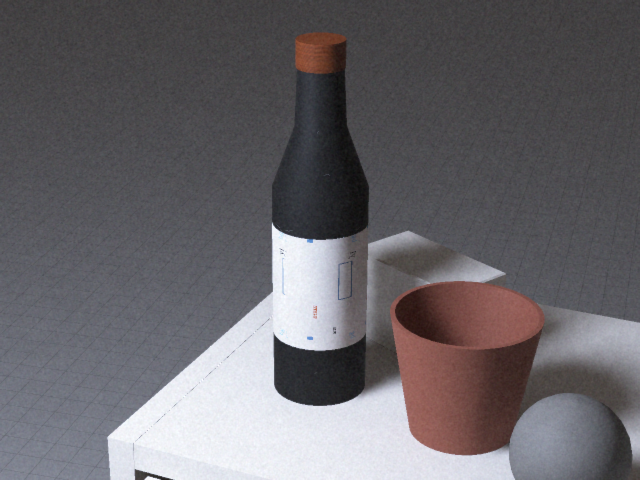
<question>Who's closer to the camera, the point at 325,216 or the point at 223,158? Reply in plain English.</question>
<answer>It's the point at 325,216.</answer>
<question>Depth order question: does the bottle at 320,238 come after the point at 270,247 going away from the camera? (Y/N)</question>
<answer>N</answer>
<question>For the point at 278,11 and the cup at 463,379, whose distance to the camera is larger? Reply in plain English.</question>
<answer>The point at 278,11 is farther.</answer>
